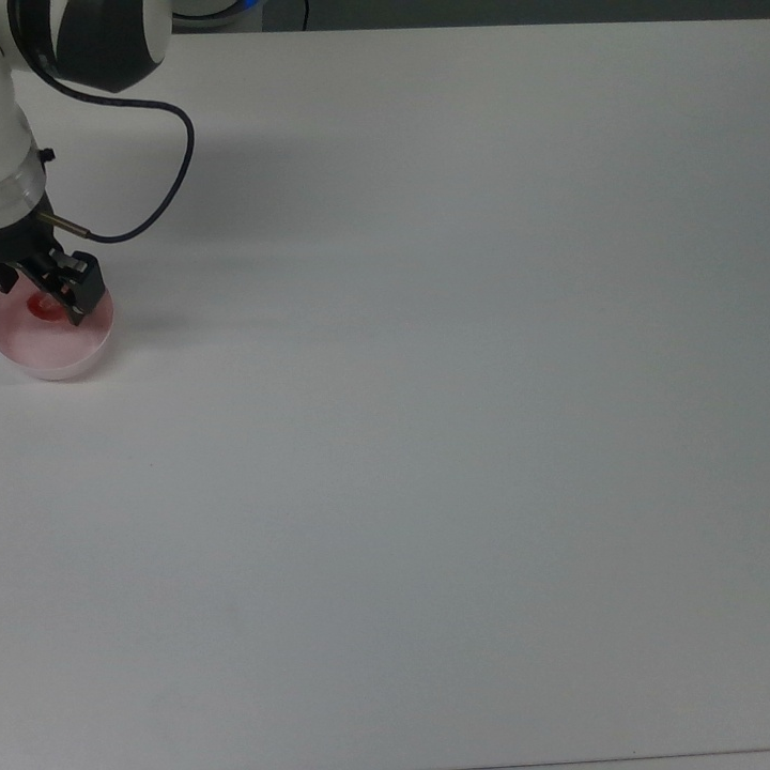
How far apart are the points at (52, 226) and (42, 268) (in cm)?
4.2
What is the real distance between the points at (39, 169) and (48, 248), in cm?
8.6
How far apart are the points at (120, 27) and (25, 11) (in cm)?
6.2
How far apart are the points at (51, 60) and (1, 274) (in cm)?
26.8
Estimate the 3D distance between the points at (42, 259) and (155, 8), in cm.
22.9
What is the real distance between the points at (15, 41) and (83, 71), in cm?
4.7
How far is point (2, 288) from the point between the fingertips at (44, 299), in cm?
3.8
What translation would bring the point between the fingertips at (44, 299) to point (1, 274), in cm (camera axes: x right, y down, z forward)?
-3.4, -2.1, -1.8
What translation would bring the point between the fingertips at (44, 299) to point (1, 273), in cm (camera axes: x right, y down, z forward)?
-3.4, -2.2, -1.9
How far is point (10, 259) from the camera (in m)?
0.738
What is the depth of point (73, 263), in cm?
76.7
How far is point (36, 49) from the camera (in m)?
0.627
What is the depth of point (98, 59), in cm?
62.1
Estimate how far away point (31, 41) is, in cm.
62.2
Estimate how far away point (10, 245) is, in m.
0.724
